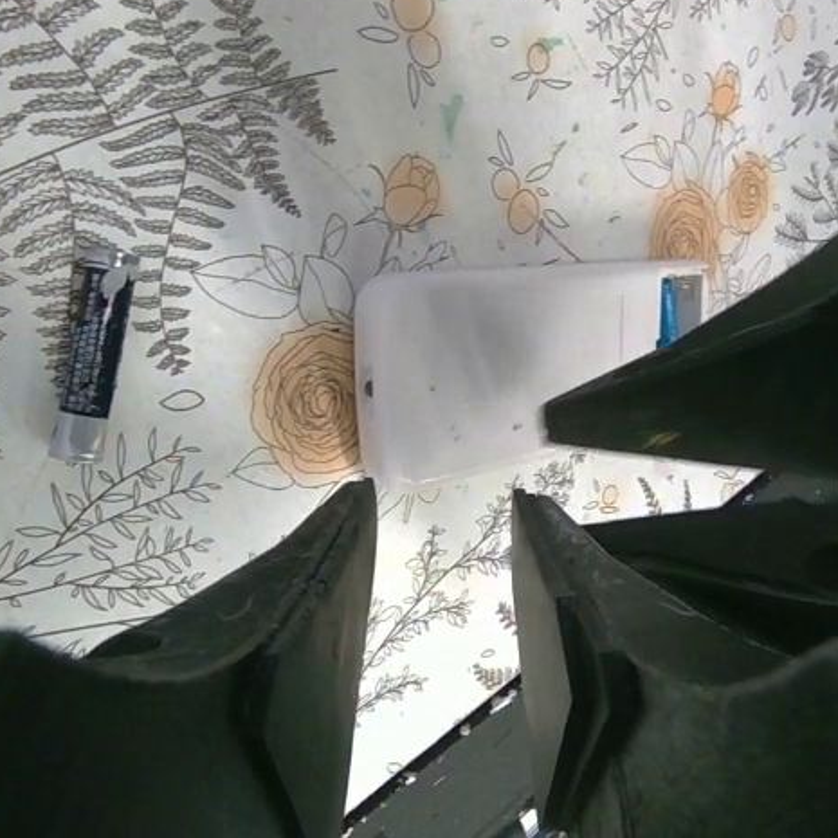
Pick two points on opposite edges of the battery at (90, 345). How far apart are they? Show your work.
Real size ≈ 4.2 cm
Edges: (69, 462), (108, 249)
Apparent size = √((108 − 69)² + (462 − 249)²) = 217 px
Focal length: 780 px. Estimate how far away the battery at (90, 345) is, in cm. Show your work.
Distance = focal length × real size / apparent size = 780 × 4.2 / 217 = 15.1 cm
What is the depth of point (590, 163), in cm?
23.5
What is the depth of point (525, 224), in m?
0.223
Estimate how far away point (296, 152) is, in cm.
17.6
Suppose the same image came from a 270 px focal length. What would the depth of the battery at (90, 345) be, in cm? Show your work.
Distance = focal length × real size / apparent size = 270 × 4.2 / 217 = 5.2 cm
